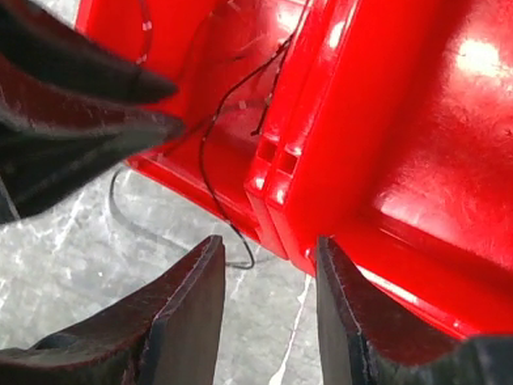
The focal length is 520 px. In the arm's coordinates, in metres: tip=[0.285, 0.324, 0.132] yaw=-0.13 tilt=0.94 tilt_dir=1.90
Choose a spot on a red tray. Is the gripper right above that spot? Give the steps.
Red tray: pixel (482, 115)
Going straight down, the gripper lands at: (400, 211)
Error right in the image: about 0.036 m
Error up in the image: about 0.044 m
Image right, in the arm's axes = (cos(yaw), sin(yaw)) = (cos(-0.13), sin(-0.13)) = (0.992, -0.130)
Image up, in the arm's axes = (-sin(yaw), cos(yaw)) = (0.130, 0.992)
Move = error right * image right + error up * image up = 0.036 * (0.992, -0.130) + 0.044 * (0.130, 0.992) = (0.041, 0.039) m
Goal = tip + move = (0.285, 0.324) + (0.041, 0.039) = (0.326, 0.363) m
Length of the move = sqrt(0.041^2 + 0.039^2) = 0.057 m
Lined up (within 0.02 m)? 0.057 >= 0.02, so no
